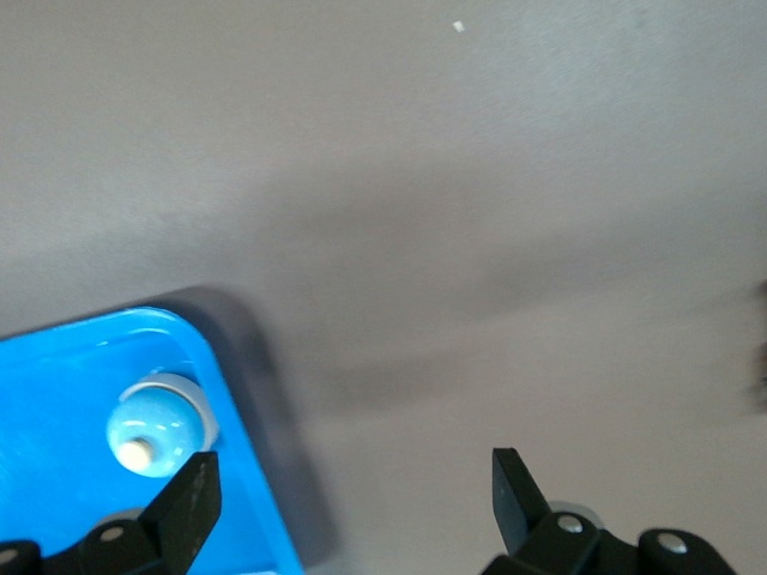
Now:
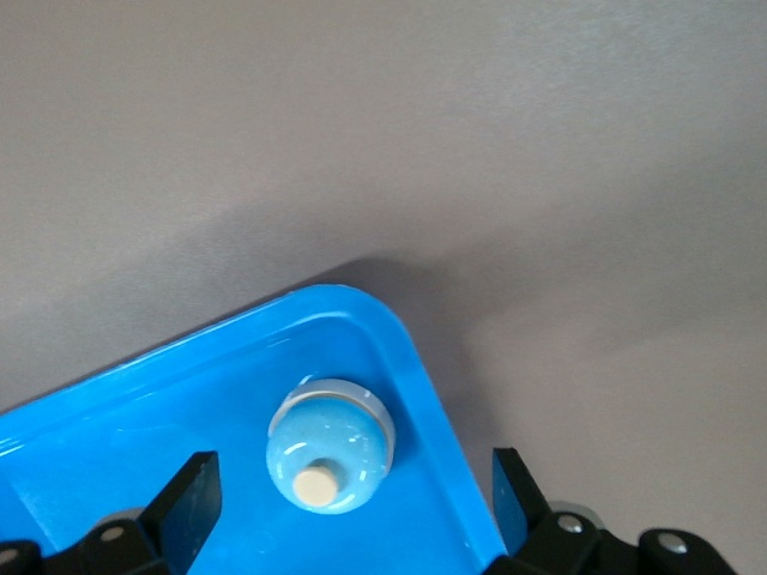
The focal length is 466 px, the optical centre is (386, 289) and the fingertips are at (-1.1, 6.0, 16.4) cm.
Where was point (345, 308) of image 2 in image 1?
[167, 328]
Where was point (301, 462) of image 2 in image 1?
[128, 436]
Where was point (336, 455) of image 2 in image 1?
[156, 435]
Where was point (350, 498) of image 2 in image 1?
[163, 467]
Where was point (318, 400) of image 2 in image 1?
[156, 391]
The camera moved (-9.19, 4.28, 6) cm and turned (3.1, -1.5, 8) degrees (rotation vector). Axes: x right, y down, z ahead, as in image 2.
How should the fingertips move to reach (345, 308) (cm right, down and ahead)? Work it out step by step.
Same point in image 1: (167, 328)
Lens distortion: small
With the camera's turn undone = (167, 328) rotated by (-3.1, 1.5, -8) degrees = (189, 382)
Shift in x = 189 - 345 = -156 px
Pixels from centre = 189 - 386 = -197 px
Depth = (focal length * move right - pixels from centre * move ahead) / shift = (466 * (-9.19) - (-197) * 6) / (-156) = (-4282.54 - (-1182)) / (-156) = -3100.54 / (-156) = 19.9 cm
Right of the camera = (x - centre x) * depth / focal length = (345 - 386) * 19.9 / 466 = -1.8 cm
Down from the camera = (y - centre y) * depth / focal length = (308 - 289) * 19.9 / 466 = 0.8 cm
From the fingertips = (right, down, depth) - fingertips = (-1.8, 0.8, 19.9) - (-1.1, 6.0, 16.4) = (-0.7, -5.2, 3.5) cm
If I closed now, would that point be between the fingertips? no
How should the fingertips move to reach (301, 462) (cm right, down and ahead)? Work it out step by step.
Same point in image 1: (128, 436)
Lens distortion: small
With the camera's turn undone = (128, 436) rotated by (-3.1, 1.5, -8) degrees = (163, 496)
Shift in x = 163 - 301 = -138 px
Pixels from centre = 163 - 386 = -223 px
Depth = (focal length * move right - pixels from centre * move ahead) / shift = (466 * (-9.19) - (-223) * 6) / (-138) = (-4282.54 - (-1338)) / (-138) = -2944.54 / (-138) = 21.3 cm
Right of the camera = (x - centre x) * depth / focal length = (301 - 386) * 21.3 / 466 = -3.9 cm
Down from the camera = (y - centre y) * depth / focal length = (462 - 289) * 21.3 / 466 = 7.9 cm
From the fingertips = (right, down, depth) - fingertips = (-3.9, 7.9, 21.3) - (-1.1, 6.0, 16.4) = (-2.8, 1.9, 4.9) cm
If I closed now, would that point be between the fingertips? no
